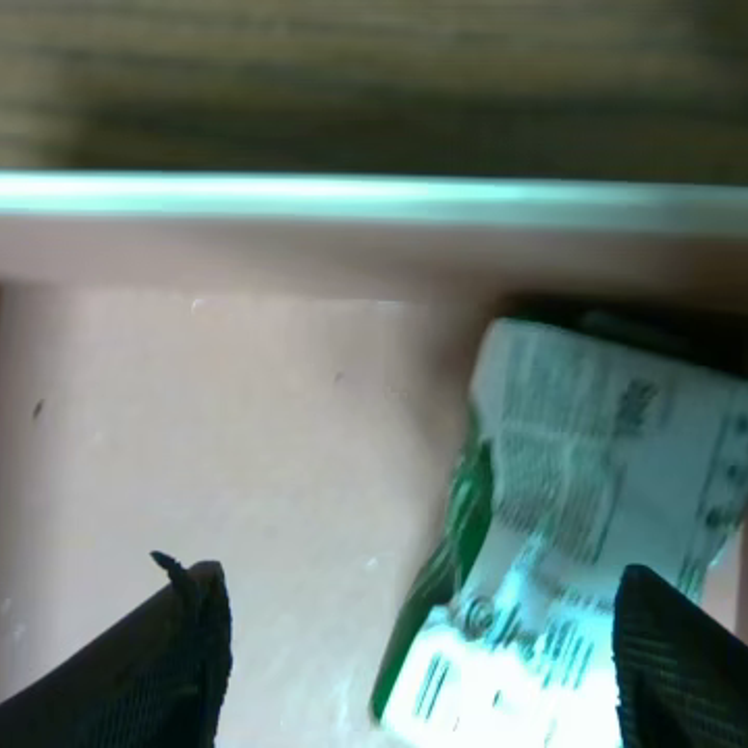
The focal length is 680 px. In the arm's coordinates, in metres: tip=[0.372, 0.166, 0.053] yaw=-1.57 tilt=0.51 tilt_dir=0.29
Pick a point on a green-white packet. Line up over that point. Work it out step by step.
Green-white packet: pixel (620, 439)
Where the gripper would land: (448, 565)
Error right in the picture ≈ 0.031 m
Error up in the picture ≈ 0.025 m
Picture right, in the arm's axes = (cos(yaw), sin(yaw)) = (cos(-1.57), sin(-1.57)) = (0.001, -1.000)
Picture up, in the arm's axes = (-sin(yaw), cos(yaw)) = (1.000, 0.001)
Move = error right × picture right + error up × picture up = 0.031 × (0.001, -1.000) + 0.025 × (1.000, 0.001) = (0.025, -0.031) m
Goal = tip + move = (0.372, 0.166) + (0.025, -0.031) = (0.397, 0.135) m
Length of the move = √(0.025² + (-0.031)²) = 0.040 m
Already lined up (within 0.02 m)? 0.040 ≥ 0.02, so no
